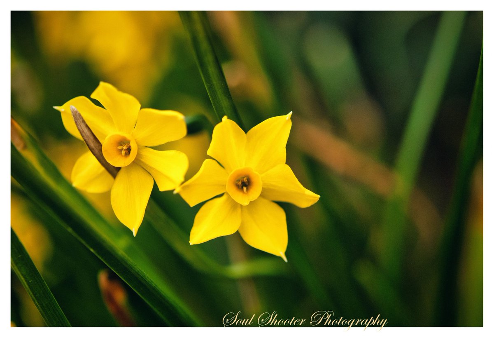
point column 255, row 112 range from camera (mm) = 142
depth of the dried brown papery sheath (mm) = 98
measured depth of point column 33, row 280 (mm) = 107
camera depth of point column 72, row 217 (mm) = 102
